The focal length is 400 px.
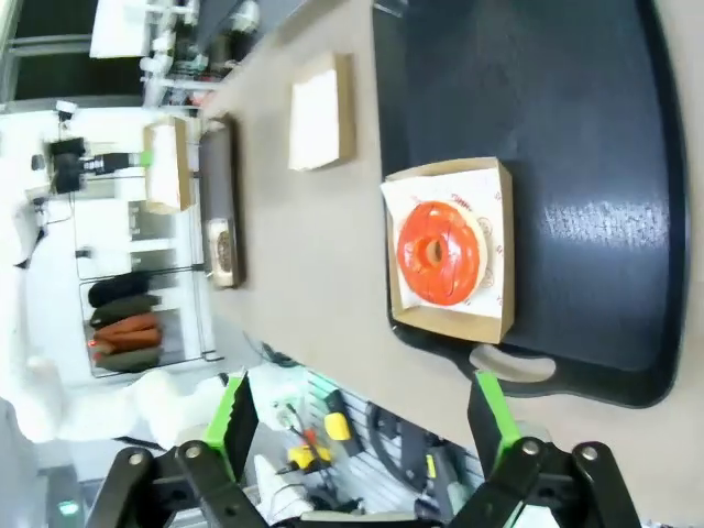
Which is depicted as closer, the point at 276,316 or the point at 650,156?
the point at 650,156

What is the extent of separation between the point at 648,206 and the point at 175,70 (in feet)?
11.012

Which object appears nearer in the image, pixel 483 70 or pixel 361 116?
pixel 483 70

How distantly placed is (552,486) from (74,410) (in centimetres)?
93.4

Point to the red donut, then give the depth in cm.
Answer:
(440, 254), 34.6 cm

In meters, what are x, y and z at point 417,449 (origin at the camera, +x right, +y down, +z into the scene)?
(0.111, 0.304, 0.639)

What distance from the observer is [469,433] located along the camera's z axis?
38.1 centimetres

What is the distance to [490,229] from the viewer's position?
301 mm

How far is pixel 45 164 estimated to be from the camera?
452 mm

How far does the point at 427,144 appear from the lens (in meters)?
0.376

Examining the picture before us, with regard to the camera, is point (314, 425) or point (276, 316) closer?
point (276, 316)

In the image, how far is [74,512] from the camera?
9.268 feet

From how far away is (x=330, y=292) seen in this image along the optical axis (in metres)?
0.566

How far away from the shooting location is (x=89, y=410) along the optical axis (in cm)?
71.4

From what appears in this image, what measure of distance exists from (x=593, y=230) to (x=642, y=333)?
84mm

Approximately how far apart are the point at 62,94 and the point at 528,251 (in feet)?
15.626

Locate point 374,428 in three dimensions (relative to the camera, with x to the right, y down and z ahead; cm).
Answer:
(4.2, 30.4, 74.2)

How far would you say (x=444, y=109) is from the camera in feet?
1.151
